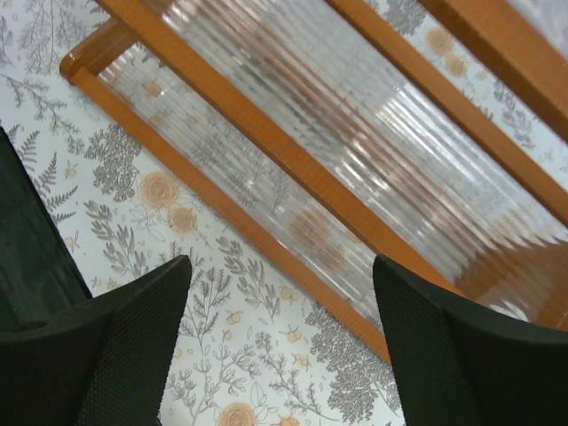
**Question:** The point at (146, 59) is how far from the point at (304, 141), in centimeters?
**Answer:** 20.2 cm

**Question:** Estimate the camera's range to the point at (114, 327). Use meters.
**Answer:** 0.084 m

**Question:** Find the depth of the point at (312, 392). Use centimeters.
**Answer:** 37.9 cm

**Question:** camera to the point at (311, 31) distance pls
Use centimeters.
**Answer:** 43.4 cm

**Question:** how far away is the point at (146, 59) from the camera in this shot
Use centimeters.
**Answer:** 39.3 cm

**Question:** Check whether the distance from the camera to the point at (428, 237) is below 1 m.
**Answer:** yes

